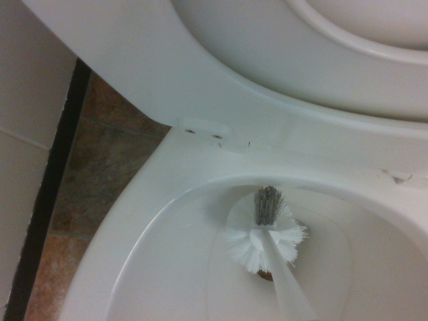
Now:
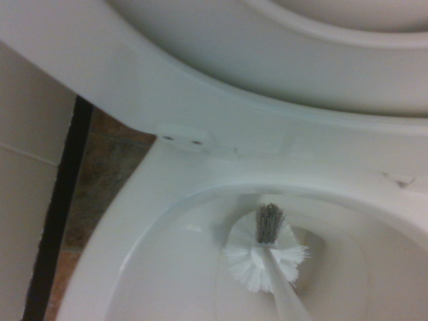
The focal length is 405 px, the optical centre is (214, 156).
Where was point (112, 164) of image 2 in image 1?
[103, 150]
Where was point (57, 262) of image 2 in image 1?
[44, 246]
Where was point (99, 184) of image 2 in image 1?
[89, 169]
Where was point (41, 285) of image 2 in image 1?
[28, 269]
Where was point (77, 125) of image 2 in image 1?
[68, 109]
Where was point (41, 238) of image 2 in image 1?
[29, 222]
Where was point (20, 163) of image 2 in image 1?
[12, 146]
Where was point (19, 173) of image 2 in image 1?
[10, 156]
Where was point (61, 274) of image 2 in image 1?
[48, 258]
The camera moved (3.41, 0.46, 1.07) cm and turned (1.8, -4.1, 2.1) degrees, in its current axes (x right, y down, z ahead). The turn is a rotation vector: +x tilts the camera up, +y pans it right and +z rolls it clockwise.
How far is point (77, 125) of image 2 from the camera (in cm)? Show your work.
Match in image 1: (68, 109)
Lens distortion: small
Corrected for the turn = (68, 109) rotated by (-1.8, 4.1, -2.1) degrees = (99, 127)
Parallax in x = 99 - 77 = 22 px
Pixels from centre = 99 - 214 = -115 px
Depth = (focal length * move right - pixels from centre * move ahead) / parallax = (405 * 3.41 - (-115) * 1.07) / 22 = (1381.05 - (-123.05)) / 22 = 1504.1 / 22 = 68.4 cm
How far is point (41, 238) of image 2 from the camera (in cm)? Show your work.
Match in image 1: (29, 222)
Lens distortion: small
Corrected for the turn = (29, 222) rotated by (-1.8, 4.1, -2.1) degrees = (65, 239)
Parallax in x = 65 - 41 = 24 px
Pixels from centre = 65 - 214 = -149 px
Depth = (focal length * move right - pixels from centre * move ahead) / parallax = (405 * 3.41 - (-149) * 1.07) / 24 = (1381.05 - (-159.43)) / 24 = 1540.48 / 24 = 64.2 cm
